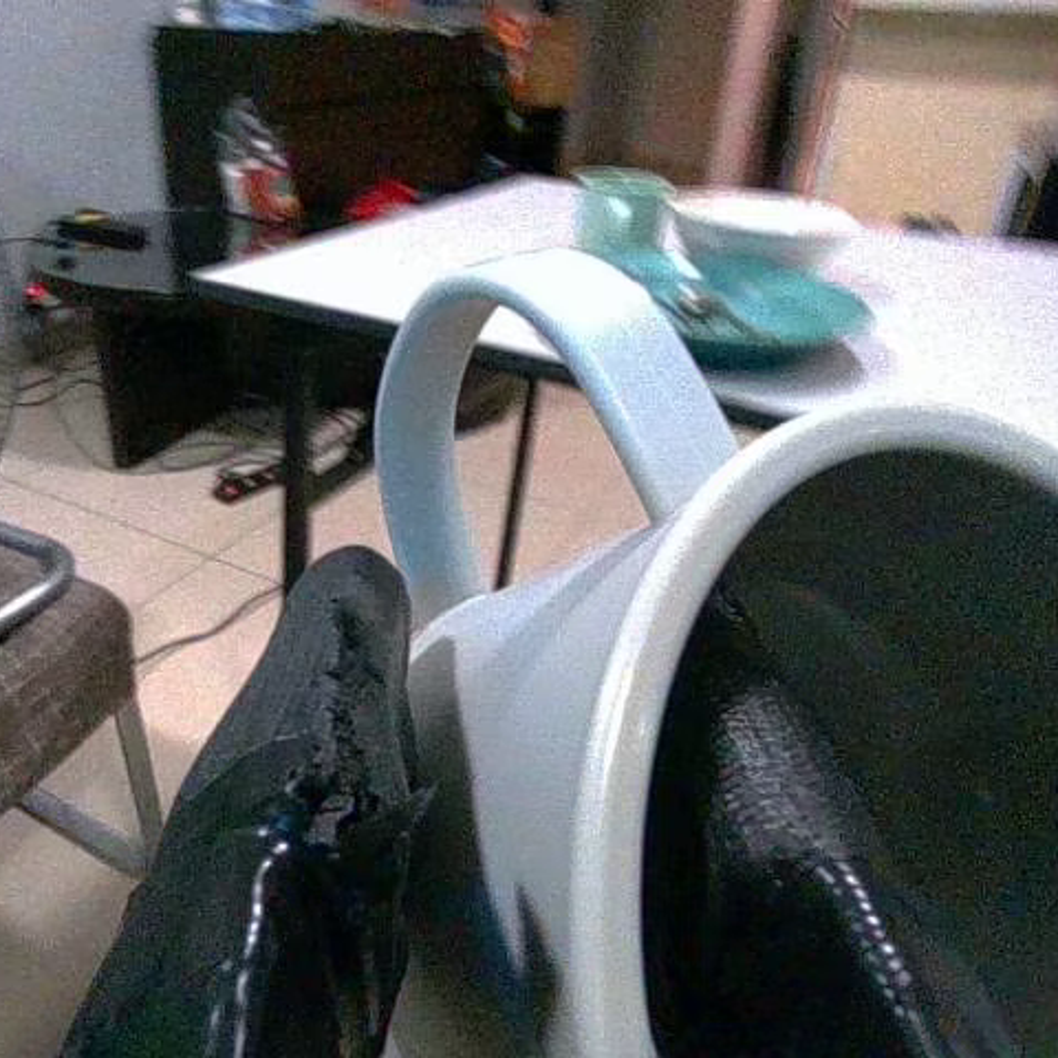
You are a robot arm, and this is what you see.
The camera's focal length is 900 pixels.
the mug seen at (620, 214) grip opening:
7 centimetres
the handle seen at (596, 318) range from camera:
9 centimetres
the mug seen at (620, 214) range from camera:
75 centimetres
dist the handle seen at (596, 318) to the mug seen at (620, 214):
72 centimetres
